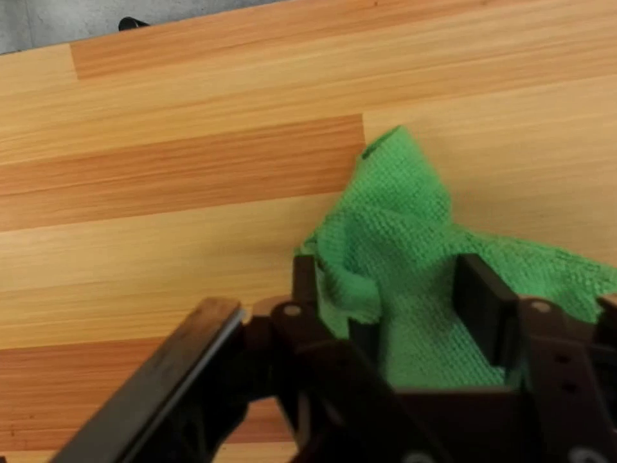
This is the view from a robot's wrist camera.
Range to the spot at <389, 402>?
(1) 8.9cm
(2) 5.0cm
(1)

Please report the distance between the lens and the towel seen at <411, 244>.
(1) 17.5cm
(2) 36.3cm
(1)

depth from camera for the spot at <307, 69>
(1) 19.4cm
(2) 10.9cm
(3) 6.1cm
(1)

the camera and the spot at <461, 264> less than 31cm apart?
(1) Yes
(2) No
(1)

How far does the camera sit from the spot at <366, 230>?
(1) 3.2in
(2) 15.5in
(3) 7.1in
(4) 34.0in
(3)

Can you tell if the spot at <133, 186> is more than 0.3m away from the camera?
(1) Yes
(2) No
(2)

